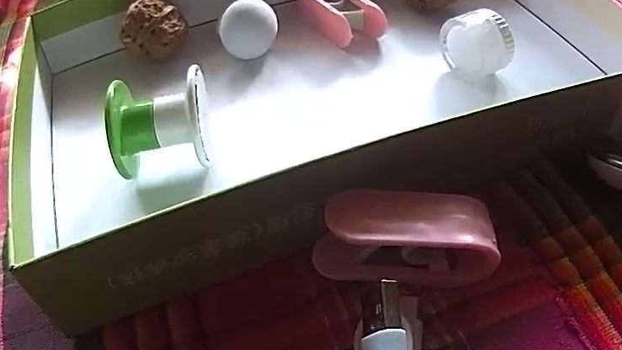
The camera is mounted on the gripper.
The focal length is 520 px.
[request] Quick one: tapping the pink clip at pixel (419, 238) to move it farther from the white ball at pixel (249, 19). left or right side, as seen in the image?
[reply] left
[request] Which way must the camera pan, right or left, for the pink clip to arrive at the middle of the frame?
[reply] right
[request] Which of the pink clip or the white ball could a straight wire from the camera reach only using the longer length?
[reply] the white ball
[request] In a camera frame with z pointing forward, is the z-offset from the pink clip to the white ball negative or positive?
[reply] positive
